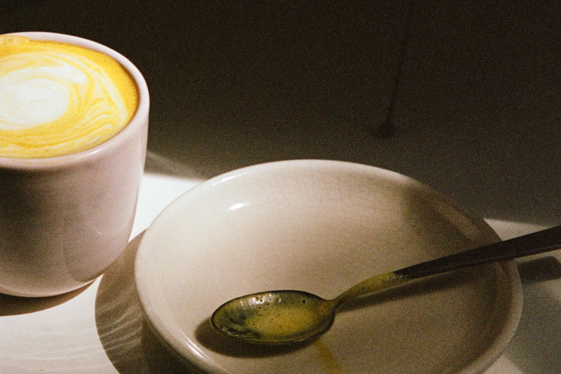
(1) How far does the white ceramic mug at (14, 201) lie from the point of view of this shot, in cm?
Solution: approx. 45.6cm
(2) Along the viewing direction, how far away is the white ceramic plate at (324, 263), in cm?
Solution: approx. 51.9cm
